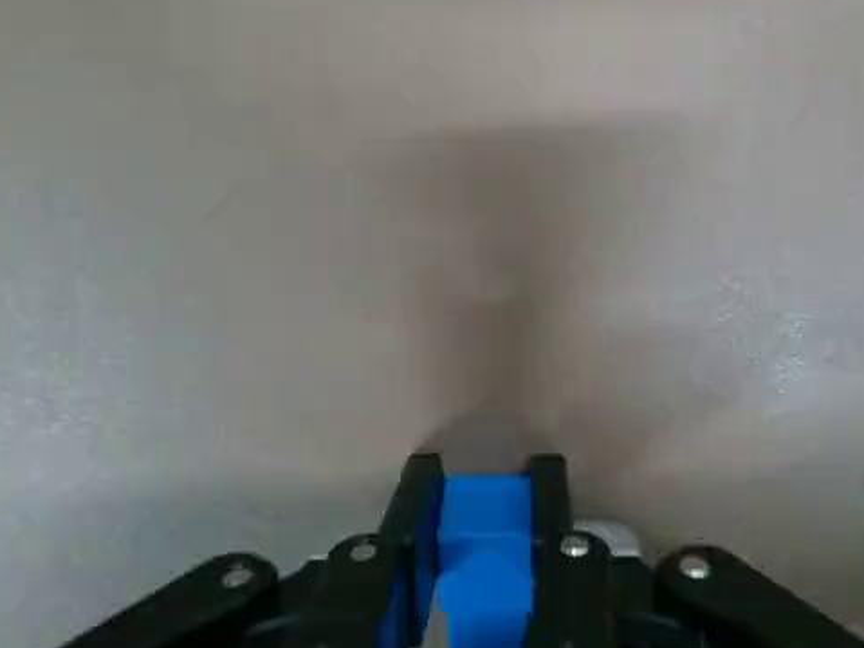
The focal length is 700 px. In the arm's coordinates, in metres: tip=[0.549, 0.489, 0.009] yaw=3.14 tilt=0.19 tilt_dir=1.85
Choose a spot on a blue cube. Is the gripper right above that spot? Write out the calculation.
Blue cube: at (480, 540)
Spot straight below the gripper: (494, 484)
Gap right in the picture ≈ -0.002 m
Gap up in the picture ≈ 0.005 m, ignoring height (the point only appears below the landing spot because of the viewpoint)
Picture right, in the arm's axes = (cos(yaw), sin(yaw)) = (cos(3.14), sin(3.14)) = (-1.000, 0.002)
Picture up, in the arm's axes = (-sin(yaw), cos(yaw)) = (-0.002, -1.000)
Move = gap right × picture right + gap up × picture up = -0.002 × (-1.000, 0.002) + 0.005 × (-0.002, -1.000) = (0.002, -0.005) m
New position = tip + move = (0.549, 0.489) + (0.002, -0.005) = (0.551, 0.484) m
Length of the move = √(0.002² + (-0.005)²) = 0.005 m
Lined up (within 0.02 m)? 0.005 < 0.02, so yes
